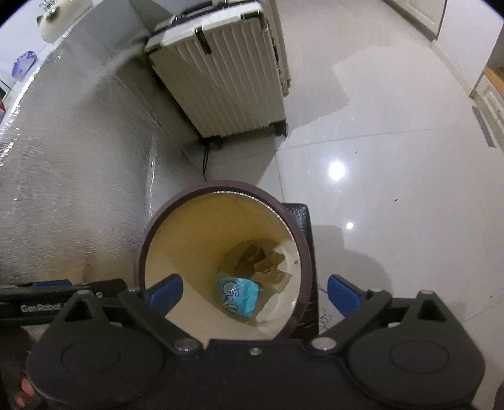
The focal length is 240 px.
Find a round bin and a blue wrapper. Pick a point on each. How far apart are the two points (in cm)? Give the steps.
Round bin: pixel (200, 228), depth ≈ 40.0 cm
Blue wrapper: pixel (238, 292), depth ≈ 46.2 cm
Gap in the image plane ≈ 14.7 cm
Depth gap = 46.2 - 40.0 = 6.2 cm
Distance = √(gap in the image plane² + depth gap²) = √(14.7² + 6.2²) = 16.0 cm
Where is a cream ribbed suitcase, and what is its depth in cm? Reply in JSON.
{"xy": [216, 57], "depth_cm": 52.7}
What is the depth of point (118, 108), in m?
0.403
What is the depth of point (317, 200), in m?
0.800
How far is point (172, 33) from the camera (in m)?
0.456
